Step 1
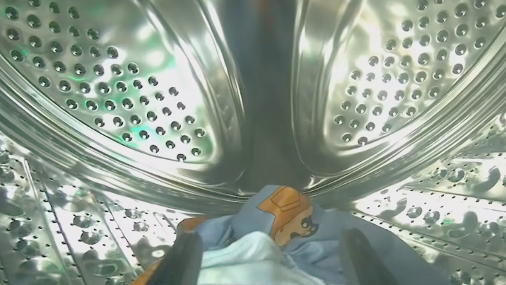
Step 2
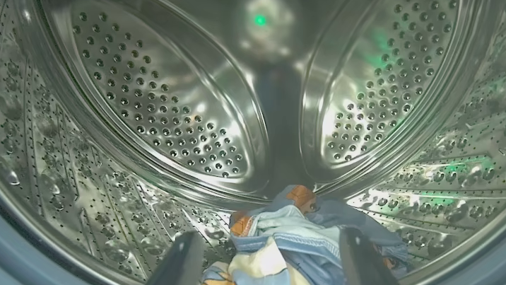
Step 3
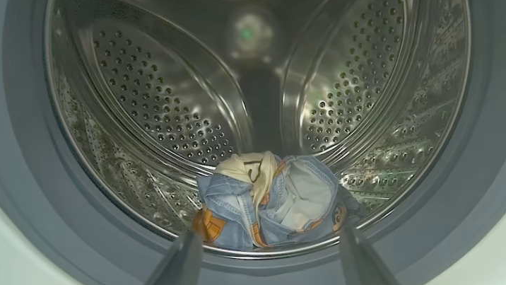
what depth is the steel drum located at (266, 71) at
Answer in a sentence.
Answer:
The camera is 51.0 centimetres from the steel drum located at (266, 71).
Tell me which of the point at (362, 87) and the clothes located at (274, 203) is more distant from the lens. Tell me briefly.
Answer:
Looks like the point at (362, 87).
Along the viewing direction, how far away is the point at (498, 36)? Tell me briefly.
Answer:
Maybe 18.6 centimetres.
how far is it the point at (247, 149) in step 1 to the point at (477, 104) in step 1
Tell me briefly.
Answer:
19.6 centimetres
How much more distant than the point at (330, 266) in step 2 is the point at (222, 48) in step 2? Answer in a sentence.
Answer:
It's 17.4 centimetres deeper.
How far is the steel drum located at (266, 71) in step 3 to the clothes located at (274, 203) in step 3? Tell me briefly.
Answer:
Best guess: 23.0 centimetres.
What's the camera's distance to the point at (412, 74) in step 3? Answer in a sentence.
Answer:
It's roughly 51.4 centimetres from the lens.
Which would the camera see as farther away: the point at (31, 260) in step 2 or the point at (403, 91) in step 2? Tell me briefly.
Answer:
the point at (403, 91) in step 2
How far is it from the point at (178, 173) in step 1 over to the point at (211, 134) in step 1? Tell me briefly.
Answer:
5.0 centimetres
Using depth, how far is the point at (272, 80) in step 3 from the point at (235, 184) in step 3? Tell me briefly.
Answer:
Around 21.4 centimetres, point to point.
